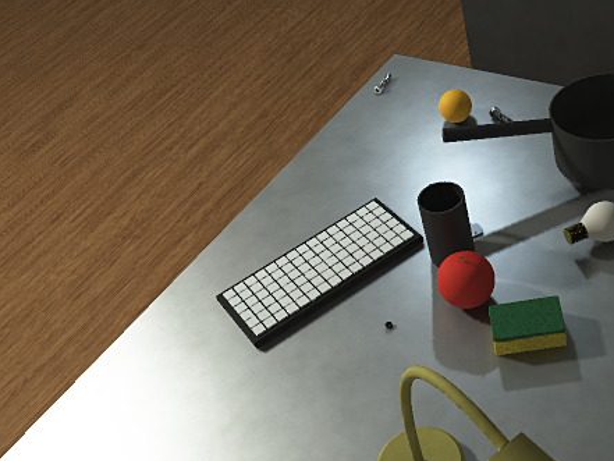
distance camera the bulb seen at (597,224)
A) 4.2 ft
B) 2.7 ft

A

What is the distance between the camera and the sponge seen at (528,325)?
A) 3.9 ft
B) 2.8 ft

A

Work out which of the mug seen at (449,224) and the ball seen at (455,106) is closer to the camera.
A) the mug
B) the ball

A

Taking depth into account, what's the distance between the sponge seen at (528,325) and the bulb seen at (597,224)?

0.6 ft

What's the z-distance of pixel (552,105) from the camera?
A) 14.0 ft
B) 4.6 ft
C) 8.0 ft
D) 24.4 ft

B

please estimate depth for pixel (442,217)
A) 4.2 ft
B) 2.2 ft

A

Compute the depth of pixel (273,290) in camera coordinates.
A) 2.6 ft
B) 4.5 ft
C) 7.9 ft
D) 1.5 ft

B

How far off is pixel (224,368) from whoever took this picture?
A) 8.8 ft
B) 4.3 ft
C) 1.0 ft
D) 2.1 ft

B

